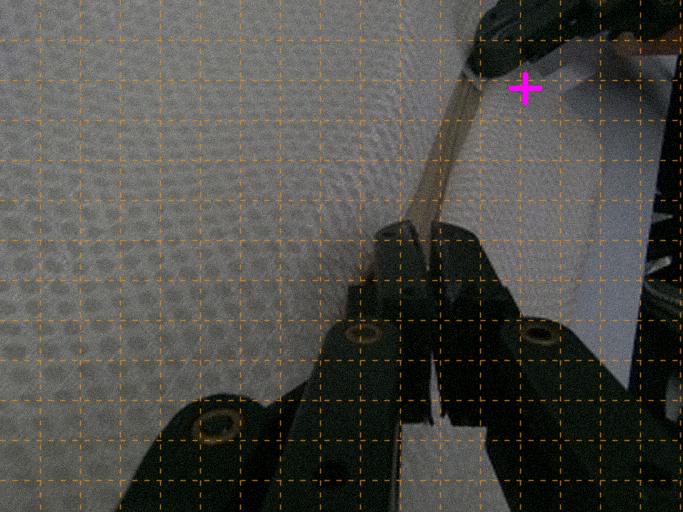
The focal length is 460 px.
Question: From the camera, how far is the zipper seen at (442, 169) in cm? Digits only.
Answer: 16.4

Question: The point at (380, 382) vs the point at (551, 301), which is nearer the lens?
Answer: point at (380, 382)

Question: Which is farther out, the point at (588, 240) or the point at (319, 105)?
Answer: point at (588, 240)

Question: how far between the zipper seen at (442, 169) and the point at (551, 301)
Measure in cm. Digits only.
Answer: 6.4

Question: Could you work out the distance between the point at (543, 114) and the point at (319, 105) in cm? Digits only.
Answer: 10.7

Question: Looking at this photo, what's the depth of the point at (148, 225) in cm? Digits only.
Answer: 11.2

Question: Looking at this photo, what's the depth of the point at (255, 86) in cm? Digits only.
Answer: 13.7

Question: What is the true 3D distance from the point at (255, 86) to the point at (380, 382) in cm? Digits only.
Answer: 10.5

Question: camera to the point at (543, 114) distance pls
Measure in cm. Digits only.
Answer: 19.3

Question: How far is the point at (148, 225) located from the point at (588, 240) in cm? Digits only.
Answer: 17.0

